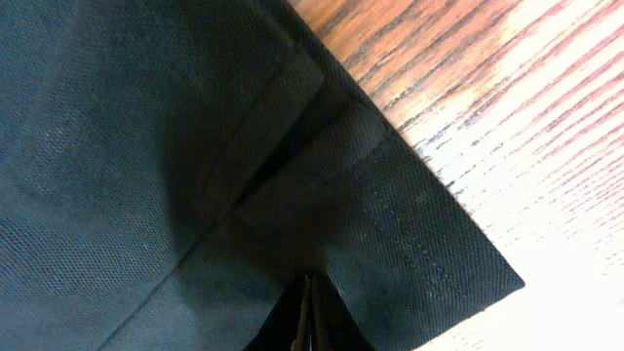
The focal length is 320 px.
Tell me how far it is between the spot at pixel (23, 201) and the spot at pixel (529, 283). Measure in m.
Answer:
0.166 m
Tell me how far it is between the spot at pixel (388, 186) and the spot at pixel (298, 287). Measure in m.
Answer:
0.037 m
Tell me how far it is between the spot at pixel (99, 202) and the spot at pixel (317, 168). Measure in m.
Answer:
0.066 m
